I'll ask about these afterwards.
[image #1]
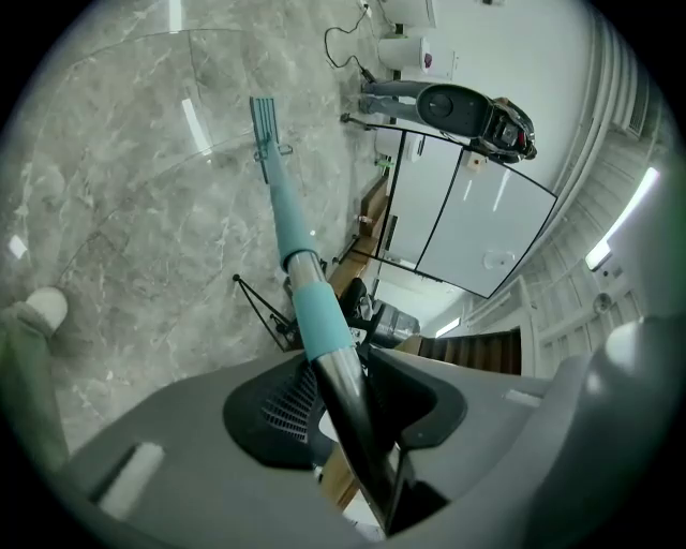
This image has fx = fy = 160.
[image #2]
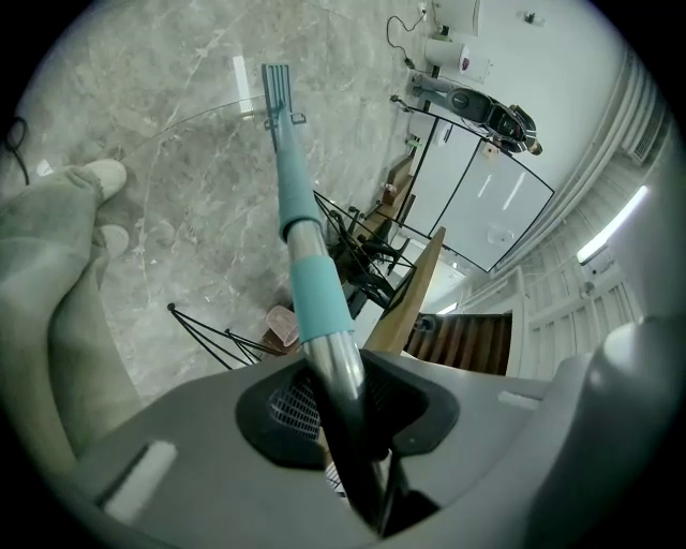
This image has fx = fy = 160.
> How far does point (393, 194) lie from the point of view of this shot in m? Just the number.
2.10
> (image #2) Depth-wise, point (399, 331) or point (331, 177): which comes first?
point (399, 331)
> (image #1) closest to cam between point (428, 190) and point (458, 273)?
point (458, 273)
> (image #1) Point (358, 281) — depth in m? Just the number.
1.00
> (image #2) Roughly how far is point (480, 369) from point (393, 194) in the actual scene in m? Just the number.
2.89
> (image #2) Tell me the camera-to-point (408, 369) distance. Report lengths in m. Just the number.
0.07
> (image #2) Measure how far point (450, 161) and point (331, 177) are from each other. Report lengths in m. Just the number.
2.23
